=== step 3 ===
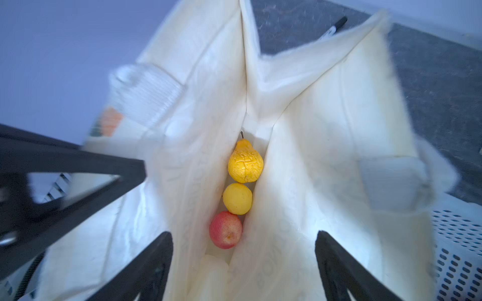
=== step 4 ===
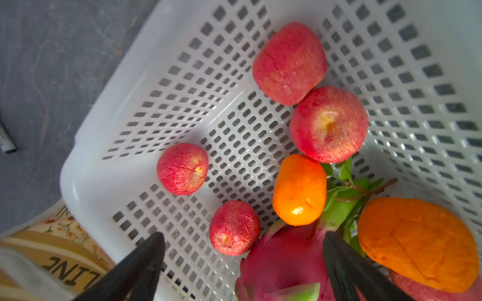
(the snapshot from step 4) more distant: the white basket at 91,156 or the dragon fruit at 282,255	The dragon fruit
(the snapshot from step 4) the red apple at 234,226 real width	5 cm
